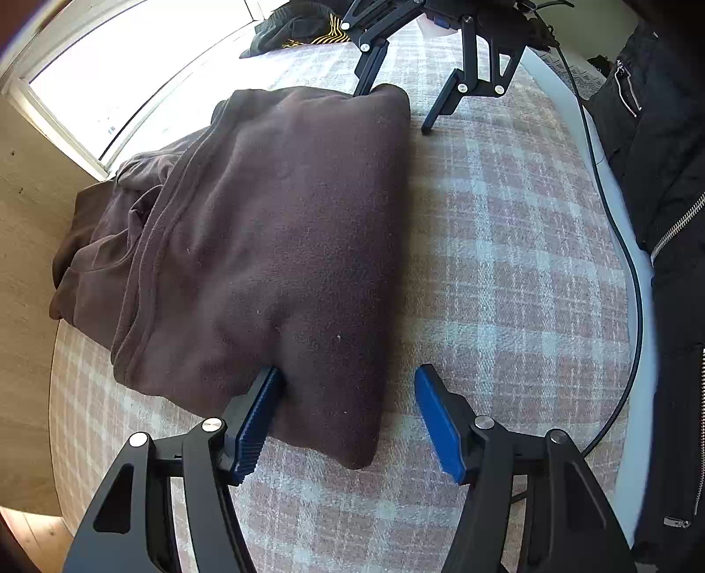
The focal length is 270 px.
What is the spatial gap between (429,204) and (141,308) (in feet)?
0.642

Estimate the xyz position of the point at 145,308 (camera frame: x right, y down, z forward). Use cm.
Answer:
(-12.6, 0.5, 13.5)

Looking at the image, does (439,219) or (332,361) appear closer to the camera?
(332,361)

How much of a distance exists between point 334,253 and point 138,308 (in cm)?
13.2

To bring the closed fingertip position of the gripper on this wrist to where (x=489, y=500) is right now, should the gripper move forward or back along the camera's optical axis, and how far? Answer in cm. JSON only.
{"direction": "back", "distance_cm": 8.1}

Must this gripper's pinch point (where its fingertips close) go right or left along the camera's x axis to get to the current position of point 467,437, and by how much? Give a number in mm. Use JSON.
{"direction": "right", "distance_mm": 41}

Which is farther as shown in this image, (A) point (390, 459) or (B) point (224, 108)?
(B) point (224, 108)

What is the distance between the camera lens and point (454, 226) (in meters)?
0.151

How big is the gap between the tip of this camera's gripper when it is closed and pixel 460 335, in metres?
0.061

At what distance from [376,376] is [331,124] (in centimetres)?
15.9

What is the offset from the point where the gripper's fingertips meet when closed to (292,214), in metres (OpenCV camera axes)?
(-0.028, -0.080, 0.005)

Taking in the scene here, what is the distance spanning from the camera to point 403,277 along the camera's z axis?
14.7 centimetres

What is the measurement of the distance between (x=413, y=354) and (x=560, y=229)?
13.4 centimetres

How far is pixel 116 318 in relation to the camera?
0.485 feet

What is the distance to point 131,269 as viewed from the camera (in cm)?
13.7

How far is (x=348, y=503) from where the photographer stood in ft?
0.368

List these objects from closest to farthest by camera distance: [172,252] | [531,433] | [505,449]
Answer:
[505,449]
[531,433]
[172,252]

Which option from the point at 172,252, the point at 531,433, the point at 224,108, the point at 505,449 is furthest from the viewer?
the point at 224,108

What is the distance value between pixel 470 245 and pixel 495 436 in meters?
0.109

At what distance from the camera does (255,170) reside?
15.2 cm

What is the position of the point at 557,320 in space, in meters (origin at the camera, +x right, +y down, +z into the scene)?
(0.121, 0.012, 0.121)

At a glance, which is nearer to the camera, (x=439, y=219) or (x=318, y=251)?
(x=318, y=251)

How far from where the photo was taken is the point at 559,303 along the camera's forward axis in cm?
12.4

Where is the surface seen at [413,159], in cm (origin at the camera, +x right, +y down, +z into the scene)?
(4.8, -10.3, 17.5)

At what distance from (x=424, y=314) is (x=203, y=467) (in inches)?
4.79

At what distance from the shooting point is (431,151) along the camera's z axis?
175 mm

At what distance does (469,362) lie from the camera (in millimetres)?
126
